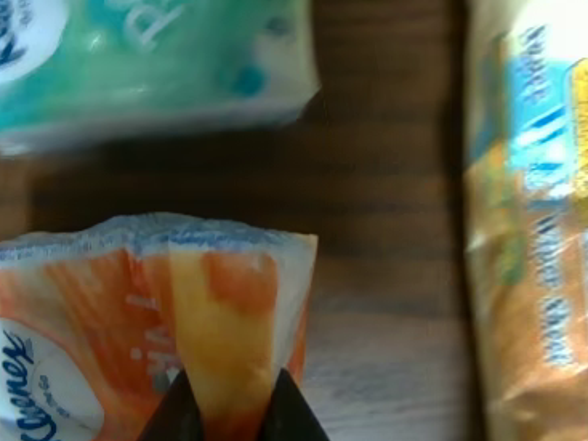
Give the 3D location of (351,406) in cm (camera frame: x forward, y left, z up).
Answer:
(13.2, -1.4, -4.6)

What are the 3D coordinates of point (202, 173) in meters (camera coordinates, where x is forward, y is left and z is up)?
(0.127, 0.023, 0.011)

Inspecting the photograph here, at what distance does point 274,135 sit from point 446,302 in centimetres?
5.8

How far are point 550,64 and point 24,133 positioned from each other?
0.106 m

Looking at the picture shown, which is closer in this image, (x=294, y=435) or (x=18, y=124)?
(x=294, y=435)

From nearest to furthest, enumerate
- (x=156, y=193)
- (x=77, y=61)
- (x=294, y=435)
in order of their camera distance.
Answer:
(x=294, y=435), (x=77, y=61), (x=156, y=193)

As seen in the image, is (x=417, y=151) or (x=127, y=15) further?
(x=417, y=151)

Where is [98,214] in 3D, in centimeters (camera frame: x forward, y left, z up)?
(12.4, 4.9, 0.2)

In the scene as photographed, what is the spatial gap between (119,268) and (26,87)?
0.040 m

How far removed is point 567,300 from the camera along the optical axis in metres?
0.109

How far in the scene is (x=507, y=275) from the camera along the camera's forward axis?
0.115m

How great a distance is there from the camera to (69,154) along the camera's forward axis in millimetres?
123

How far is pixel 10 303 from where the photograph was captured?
9.4 cm

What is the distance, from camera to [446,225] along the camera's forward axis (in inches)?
5.22

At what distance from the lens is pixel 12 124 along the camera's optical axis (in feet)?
0.315

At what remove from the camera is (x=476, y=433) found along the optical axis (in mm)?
135

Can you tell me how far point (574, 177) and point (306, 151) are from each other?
0.183ft

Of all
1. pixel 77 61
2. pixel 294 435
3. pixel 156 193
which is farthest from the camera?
pixel 156 193

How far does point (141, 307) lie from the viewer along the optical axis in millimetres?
97

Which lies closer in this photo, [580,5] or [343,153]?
[580,5]

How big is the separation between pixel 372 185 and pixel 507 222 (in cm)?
3.1

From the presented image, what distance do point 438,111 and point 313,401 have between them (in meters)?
0.077

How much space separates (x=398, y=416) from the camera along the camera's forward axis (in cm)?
13.3
